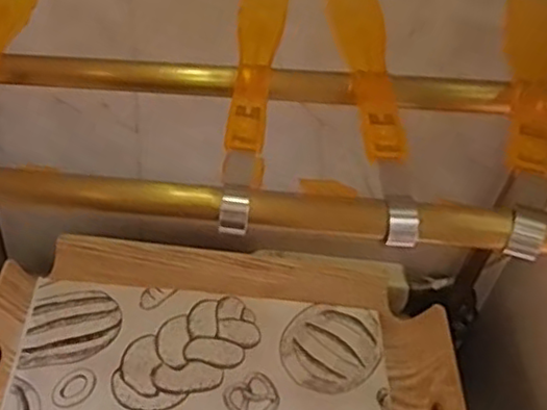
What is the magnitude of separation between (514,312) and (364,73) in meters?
0.456

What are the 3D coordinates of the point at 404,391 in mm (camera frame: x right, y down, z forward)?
(113, 170, 661)

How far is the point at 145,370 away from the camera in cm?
63.3

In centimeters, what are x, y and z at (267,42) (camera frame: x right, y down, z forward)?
(-0.6, -9.7, 39.4)

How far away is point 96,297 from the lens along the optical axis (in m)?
0.683

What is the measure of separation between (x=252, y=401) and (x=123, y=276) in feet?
0.602

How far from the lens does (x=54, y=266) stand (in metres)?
0.678

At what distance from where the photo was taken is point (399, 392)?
662 millimetres

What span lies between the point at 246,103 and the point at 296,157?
0.311 m

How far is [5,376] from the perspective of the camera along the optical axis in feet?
1.979

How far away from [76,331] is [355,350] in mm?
276

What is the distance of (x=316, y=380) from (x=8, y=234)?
383 millimetres

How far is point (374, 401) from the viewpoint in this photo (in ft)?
2.148

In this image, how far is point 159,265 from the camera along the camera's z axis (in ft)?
2.276

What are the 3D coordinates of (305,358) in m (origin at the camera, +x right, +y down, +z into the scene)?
(0.025, 0.148, 0.673)

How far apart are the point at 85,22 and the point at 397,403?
44.5 centimetres

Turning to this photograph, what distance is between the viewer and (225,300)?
0.699 metres

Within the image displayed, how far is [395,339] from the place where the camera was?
0.698 meters
